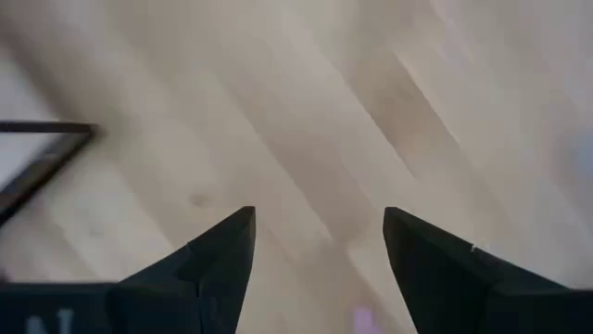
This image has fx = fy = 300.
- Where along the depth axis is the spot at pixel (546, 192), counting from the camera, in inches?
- About 10.2in.
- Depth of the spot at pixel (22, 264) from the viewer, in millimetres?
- Looks like 345mm.
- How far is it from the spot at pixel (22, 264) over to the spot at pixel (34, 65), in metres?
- Straight line: 0.232m.
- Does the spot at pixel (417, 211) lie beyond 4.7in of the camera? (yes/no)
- yes
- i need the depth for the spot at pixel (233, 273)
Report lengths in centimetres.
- Roughly 7.6cm from the viewpoint.
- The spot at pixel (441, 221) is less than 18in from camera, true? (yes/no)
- yes
